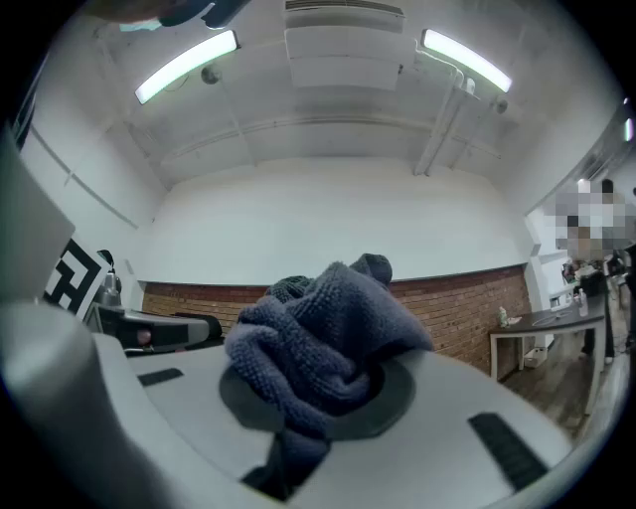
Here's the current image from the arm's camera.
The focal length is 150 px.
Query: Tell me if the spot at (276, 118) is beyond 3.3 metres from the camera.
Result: No.
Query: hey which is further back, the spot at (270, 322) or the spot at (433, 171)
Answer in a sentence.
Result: The spot at (433, 171) sits farther back.
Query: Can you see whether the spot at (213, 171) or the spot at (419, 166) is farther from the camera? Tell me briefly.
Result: The spot at (213, 171).
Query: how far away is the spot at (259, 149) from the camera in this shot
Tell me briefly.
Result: Depth: 1.67 metres.
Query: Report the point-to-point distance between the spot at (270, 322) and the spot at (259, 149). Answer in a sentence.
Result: I'd say 2.27 metres.
